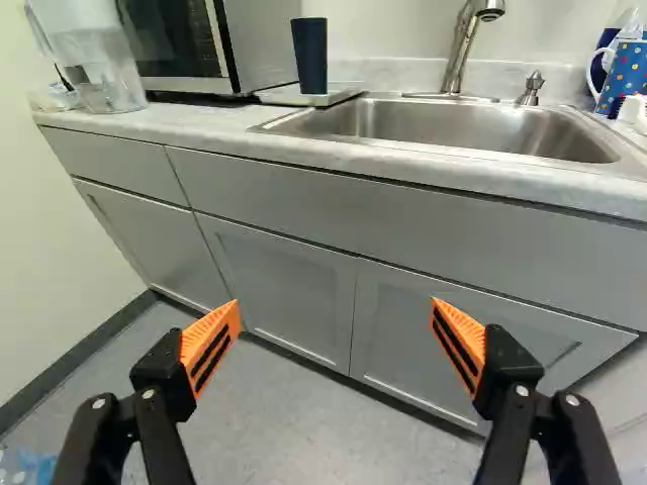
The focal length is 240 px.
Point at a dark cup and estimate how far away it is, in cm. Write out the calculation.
Position in the image: (310, 54)
Edges: (295, 56), (327, 56)
Span in the image = 327 - 295 = 32 px
Physical span: about 7.8 cm
Depth = focal length * physical span / span in the image = 240 * 7.8 / 32 = 58.5 cm
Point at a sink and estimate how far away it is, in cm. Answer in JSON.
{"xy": [471, 128], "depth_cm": 66.7}
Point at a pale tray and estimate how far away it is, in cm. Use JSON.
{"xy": [342, 94], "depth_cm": 63.3}
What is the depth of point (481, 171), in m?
0.311
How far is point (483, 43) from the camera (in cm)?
67.0
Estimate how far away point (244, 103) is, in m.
0.679
